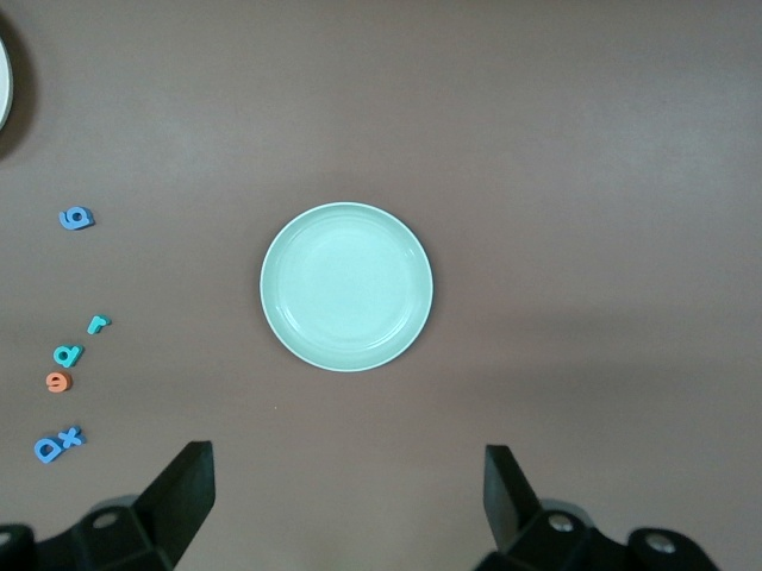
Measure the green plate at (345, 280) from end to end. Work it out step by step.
Physical size ≈ 20.0 cm
Edge pixels: (285, 226), (406, 347)
Apparent size = √((406 − 285)² + (347 − 226)²) = 171 px
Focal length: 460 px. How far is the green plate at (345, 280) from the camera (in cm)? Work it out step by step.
Distance from the camera = focal length × physical size ÷ apparent size = 460 × 20.0 ÷ 171 = 53.8 cm
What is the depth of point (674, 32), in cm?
51.1
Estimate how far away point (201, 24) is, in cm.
50.8
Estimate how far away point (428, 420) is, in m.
0.58
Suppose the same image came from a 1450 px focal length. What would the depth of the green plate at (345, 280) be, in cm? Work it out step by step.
Distance from the camera = focal length × physical size ÷ apparent size = 1450 × 20.0 ÷ 171 = 169.6 cm
